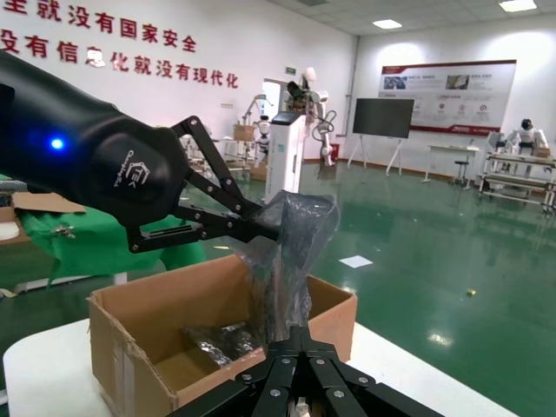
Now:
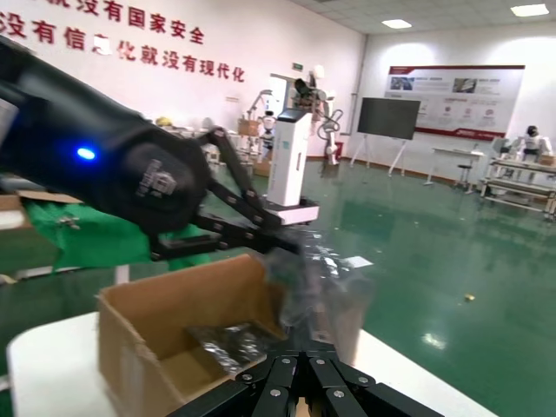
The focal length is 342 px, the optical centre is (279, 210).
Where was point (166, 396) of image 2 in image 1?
[156, 393]
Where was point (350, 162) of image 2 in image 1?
[347, 163]
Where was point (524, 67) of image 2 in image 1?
[515, 61]
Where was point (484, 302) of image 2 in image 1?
[486, 297]
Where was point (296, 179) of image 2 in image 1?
[293, 181]
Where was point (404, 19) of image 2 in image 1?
[394, 19]
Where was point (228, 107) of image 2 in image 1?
[223, 113]
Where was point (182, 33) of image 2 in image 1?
[174, 42]
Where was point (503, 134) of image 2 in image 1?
[498, 128]
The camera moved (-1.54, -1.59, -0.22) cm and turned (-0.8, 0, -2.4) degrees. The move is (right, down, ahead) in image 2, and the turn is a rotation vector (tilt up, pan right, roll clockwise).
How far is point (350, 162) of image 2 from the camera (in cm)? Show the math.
In image 1: (347, 163)
Lens distortion: small
Corrected for the turn = (347, 163) rotated by (0.8, 0, 2.4) degrees = (349, 161)
Parallax in x = 349 − 350 = -1 px, too small to triangulate
Depth by eye ≈ 763.2 cm
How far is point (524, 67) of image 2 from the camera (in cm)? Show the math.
In image 1: (515, 61)
Lens distortion: small
Corrected for the turn = (515, 61) rotated by (0.8, 0, 2.4) degrees = (523, 65)
Parallax in y = 65 − 67 = -2 px, too small to triangulate
Depth by eye ≈ 555.9 cm
